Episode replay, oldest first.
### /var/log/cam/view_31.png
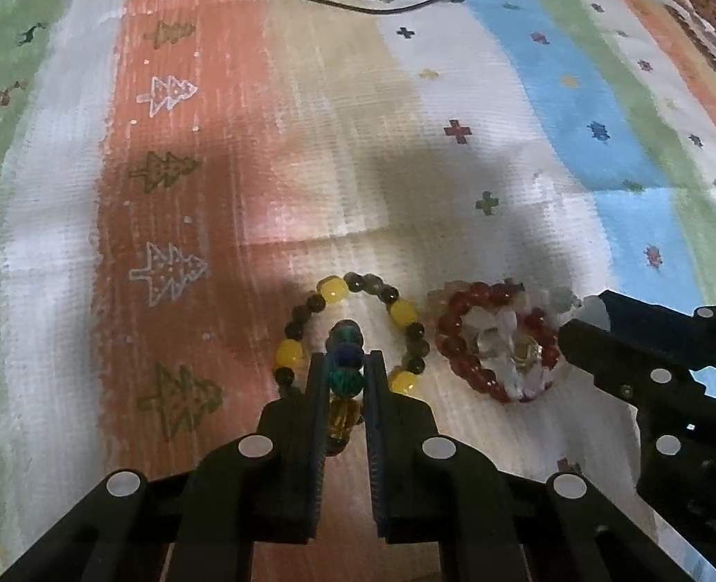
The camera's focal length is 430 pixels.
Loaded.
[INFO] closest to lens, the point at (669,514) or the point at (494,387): The point at (669,514)
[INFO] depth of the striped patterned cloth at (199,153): 0.233 m
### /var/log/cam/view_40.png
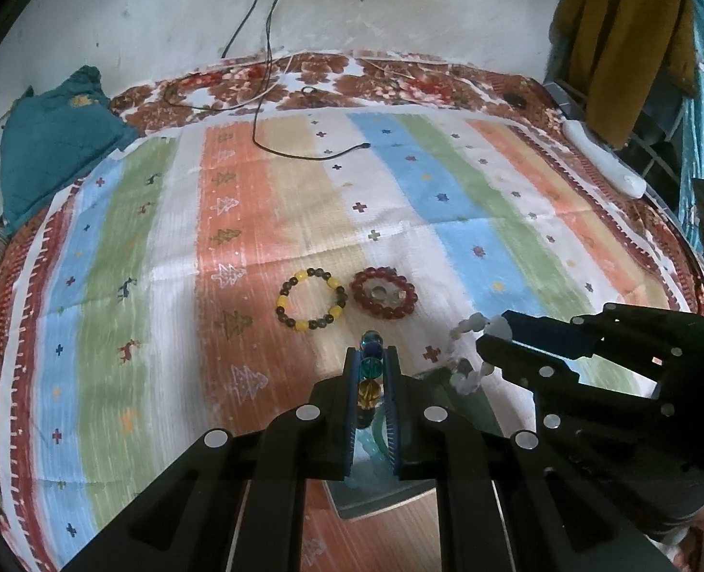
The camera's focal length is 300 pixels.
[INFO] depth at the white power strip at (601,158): 0.683 m
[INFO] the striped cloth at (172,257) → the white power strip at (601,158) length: 1.219 m
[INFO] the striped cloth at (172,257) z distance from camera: 0.330 m
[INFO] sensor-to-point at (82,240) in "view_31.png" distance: 0.200 m
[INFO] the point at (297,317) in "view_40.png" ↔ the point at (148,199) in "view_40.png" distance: 0.338 m
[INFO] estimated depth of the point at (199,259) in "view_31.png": 0.213 m
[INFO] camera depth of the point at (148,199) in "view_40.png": 0.389 m
